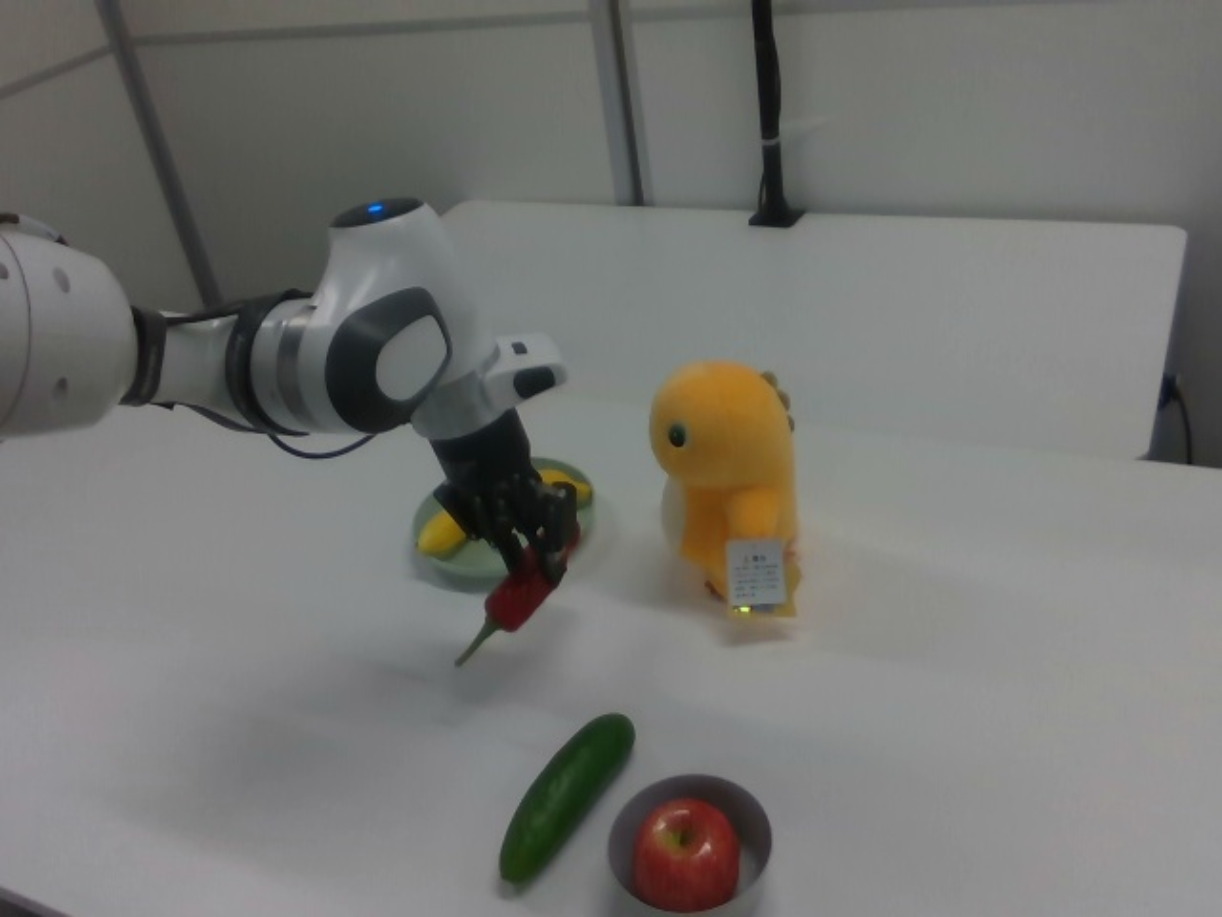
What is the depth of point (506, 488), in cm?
95.0
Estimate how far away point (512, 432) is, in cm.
92.5
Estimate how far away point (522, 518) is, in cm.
96.1
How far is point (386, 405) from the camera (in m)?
0.788
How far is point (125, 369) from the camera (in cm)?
62.7
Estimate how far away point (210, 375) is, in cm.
81.5
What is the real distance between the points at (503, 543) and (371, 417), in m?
0.256
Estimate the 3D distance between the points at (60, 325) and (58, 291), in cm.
1.8
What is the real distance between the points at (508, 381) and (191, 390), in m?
0.230
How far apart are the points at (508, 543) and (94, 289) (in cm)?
47.8
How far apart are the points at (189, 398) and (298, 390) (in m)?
0.086
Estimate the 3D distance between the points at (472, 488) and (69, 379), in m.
0.380
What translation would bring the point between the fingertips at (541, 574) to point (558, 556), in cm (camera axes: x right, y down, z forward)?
1.7, -1.8, -3.2
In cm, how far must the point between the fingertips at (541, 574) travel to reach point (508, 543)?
4.0
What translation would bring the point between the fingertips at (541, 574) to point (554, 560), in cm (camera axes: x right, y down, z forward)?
1.4, -1.5, -3.6
